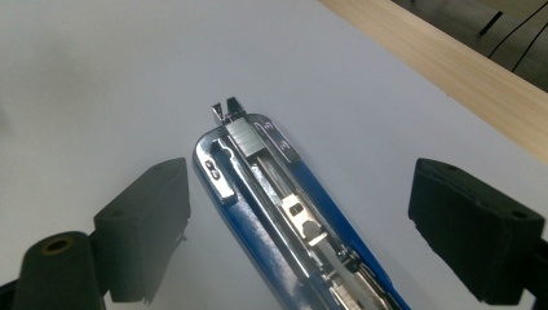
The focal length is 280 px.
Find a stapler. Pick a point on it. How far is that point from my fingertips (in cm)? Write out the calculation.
Where the fingertips would meet: at (295, 171), depth: about 11.2 cm
Stapler: at (259, 187), depth: about 14.2 cm
Forward = object depth - fingertip depth = 14.2 - 11.2 = 3.0 cm
Right of the fingertips: about -1.6 cm
Down from the fingertips: about 1.0 cm
Total distance = sqrt(forward^2 + right^2 + down^2) = sqrt(3.0^2 + (-1.6)^2 + 1.0^2) = 3.5 cm
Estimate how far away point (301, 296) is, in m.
0.130
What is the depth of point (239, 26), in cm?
26.2
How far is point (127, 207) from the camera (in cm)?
6.7
